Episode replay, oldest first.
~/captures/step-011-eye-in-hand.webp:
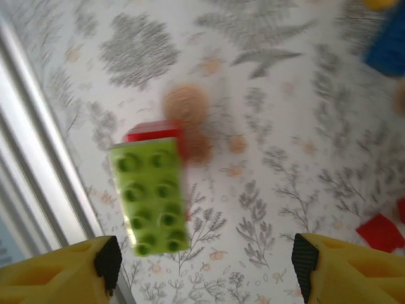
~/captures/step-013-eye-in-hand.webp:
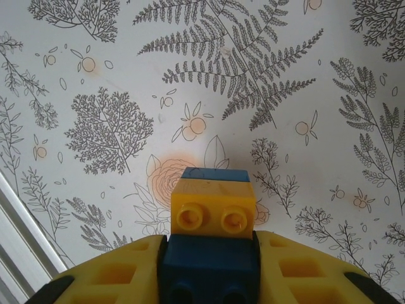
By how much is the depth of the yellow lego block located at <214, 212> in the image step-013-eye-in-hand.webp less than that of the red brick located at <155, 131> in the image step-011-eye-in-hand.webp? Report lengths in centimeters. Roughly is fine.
6

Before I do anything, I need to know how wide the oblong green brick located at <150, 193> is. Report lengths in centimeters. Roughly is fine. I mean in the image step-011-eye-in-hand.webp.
3

